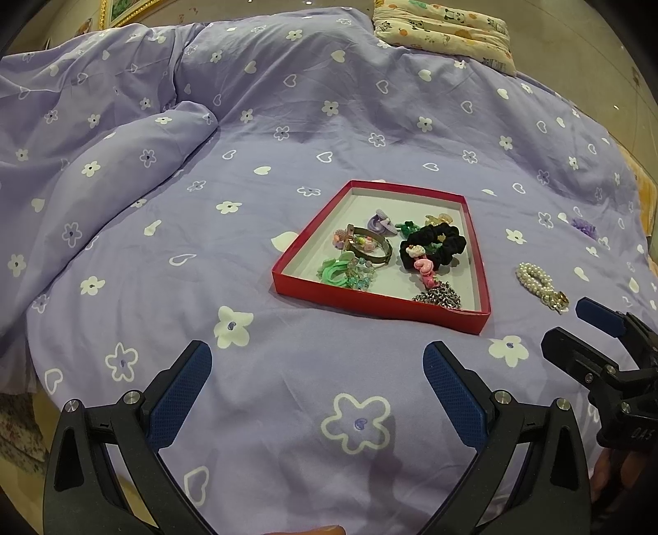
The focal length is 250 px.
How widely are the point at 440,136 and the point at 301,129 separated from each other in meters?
0.35

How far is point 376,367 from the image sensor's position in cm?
16.7

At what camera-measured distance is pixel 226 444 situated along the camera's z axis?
14.0cm

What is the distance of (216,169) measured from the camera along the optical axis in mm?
528

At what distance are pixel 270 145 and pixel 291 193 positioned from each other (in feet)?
0.77

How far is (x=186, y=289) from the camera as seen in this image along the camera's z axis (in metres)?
0.25

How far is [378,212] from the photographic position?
1.170 ft

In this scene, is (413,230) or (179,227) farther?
(179,227)

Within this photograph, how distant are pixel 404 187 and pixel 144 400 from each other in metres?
0.46

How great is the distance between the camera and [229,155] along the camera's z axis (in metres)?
0.57

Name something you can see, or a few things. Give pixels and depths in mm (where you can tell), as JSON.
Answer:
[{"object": "pearl bracelet", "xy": [534, 280]}, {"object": "ridge", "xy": [123, 152], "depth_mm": 384}, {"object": "shallow red tray", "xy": [452, 273], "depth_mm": 267}, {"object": "black scrunchie", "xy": [435, 243], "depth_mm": 289}]

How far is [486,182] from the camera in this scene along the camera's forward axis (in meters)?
0.46

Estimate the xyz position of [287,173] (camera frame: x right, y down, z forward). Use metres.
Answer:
(-0.063, -0.202, 0.498)

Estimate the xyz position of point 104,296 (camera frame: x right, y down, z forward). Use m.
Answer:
(-0.273, 0.032, 0.240)

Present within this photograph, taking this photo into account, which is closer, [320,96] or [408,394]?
[408,394]

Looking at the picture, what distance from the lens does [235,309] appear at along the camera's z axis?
22.7 cm

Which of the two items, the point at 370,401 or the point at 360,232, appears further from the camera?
the point at 360,232

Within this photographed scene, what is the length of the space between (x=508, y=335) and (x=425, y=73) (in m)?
0.66
